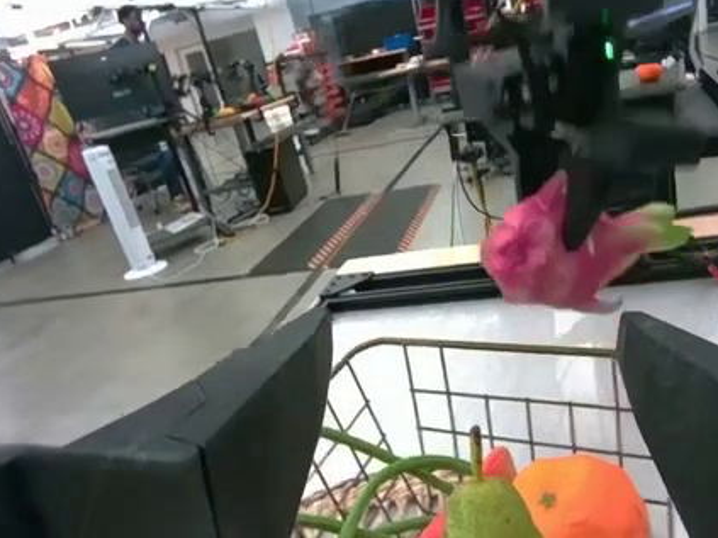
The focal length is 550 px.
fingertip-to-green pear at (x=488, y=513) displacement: Right: 1 centimetre, down: 13 centimetres and forward: 8 centimetres.
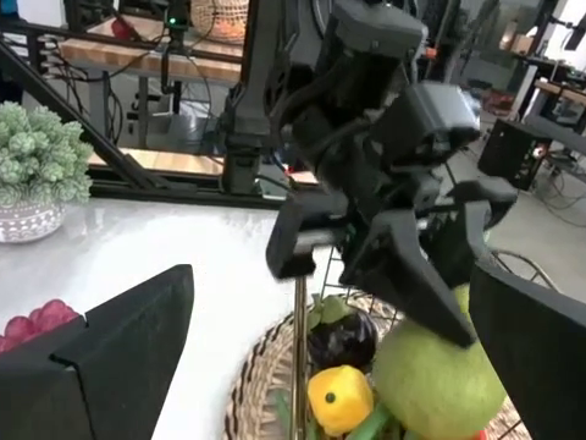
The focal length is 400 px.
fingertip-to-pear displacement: Right: 6 centimetres, down: 11 centimetres and forward: 7 centimetres.
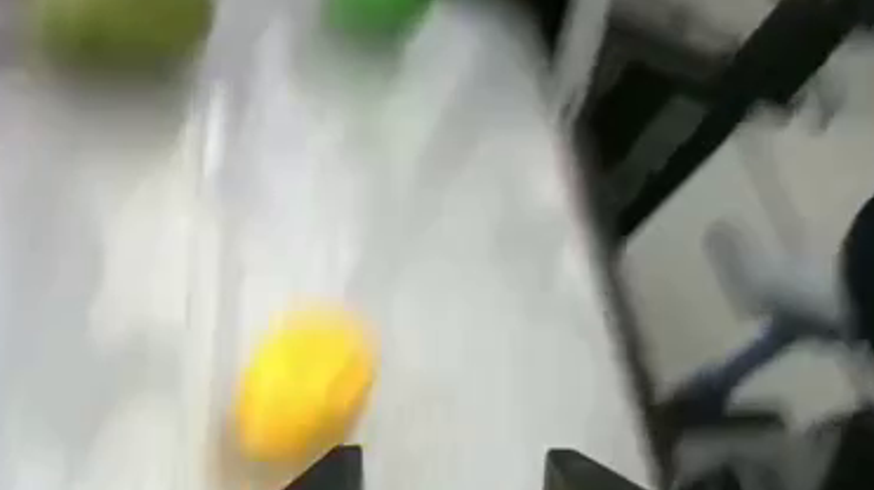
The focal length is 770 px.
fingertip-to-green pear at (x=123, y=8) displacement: Left: 13 centimetres, up: 8 centimetres and forward: 28 centimetres.
